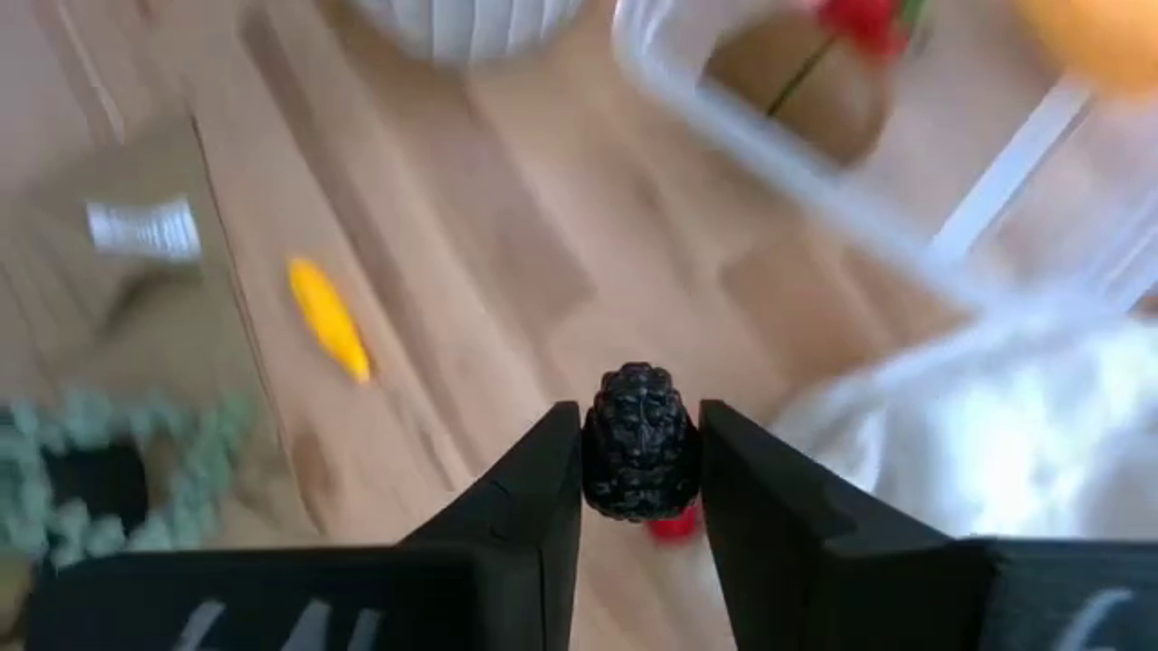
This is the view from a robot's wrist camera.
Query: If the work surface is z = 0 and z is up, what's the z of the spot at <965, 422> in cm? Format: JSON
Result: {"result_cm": 3.2}
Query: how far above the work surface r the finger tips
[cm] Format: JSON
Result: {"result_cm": 13.0}
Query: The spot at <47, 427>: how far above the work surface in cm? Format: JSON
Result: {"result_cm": 5.9}
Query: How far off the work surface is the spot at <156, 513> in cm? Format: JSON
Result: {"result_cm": 2.9}
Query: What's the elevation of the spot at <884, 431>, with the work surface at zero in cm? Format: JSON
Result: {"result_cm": 2.6}
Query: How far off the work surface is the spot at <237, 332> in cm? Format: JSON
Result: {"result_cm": 0.0}
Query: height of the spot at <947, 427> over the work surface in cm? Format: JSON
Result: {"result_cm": 3.2}
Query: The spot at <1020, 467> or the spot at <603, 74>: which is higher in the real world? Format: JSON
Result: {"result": "spot at <1020, 467>"}
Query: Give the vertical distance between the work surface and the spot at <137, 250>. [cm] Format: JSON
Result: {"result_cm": 2.1}
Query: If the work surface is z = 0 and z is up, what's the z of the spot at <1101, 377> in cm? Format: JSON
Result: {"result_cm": 2.9}
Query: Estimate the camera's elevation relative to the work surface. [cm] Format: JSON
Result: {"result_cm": 24.0}
